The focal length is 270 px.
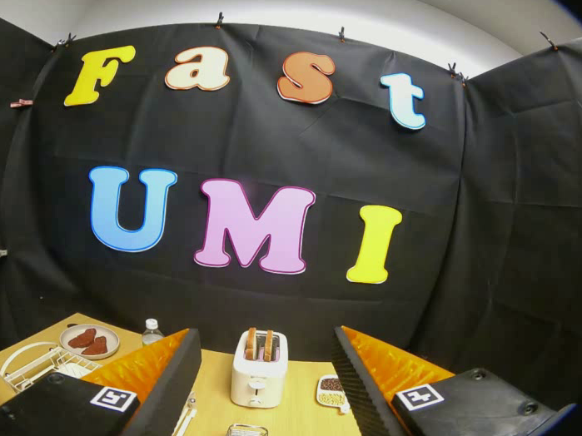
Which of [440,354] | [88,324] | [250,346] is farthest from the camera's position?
[440,354]

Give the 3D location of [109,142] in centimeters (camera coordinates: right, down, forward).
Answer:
(-61.4, -30.1, 74.9)

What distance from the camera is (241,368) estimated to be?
1.629ft

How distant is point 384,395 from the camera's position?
73mm

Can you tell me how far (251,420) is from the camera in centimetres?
45.9

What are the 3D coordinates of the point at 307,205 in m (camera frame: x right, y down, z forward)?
(0.052, -0.046, 0.851)

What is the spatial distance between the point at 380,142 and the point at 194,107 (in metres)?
0.641

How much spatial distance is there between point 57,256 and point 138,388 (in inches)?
42.48

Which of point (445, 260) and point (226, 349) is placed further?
point (445, 260)

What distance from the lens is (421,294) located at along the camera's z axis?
0.942m

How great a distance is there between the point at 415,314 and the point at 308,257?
1.780ft

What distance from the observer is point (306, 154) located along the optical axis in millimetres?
845

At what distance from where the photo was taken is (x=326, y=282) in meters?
0.880

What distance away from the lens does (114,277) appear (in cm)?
78.7

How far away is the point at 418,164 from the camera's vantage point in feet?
2.968

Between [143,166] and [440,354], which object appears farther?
[440,354]

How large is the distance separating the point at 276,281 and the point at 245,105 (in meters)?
0.665
